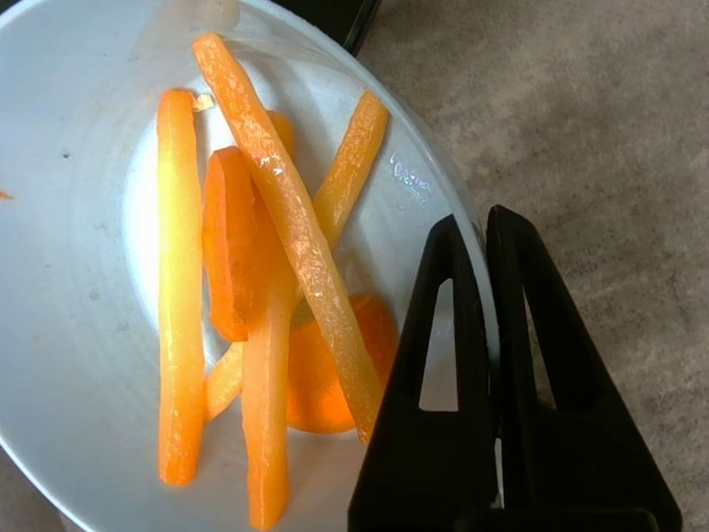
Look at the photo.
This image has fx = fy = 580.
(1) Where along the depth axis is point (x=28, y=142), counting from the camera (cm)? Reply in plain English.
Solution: Depth: 14 cm.
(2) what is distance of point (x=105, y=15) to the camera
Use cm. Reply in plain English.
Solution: Roughly 12 cm.
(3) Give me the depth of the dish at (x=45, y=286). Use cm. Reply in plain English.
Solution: Roughly 15 cm from the viewpoint.
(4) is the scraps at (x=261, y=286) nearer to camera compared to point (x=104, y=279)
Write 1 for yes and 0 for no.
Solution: 1
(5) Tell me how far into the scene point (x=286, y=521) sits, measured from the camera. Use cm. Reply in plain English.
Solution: I'd estimate 14 cm.
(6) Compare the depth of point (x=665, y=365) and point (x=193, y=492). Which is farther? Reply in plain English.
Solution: Probably point (x=665, y=365).
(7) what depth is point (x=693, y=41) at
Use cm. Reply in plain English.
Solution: Maybe 60 cm.
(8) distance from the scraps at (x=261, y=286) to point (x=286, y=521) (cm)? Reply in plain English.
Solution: Straight line: 6 cm.
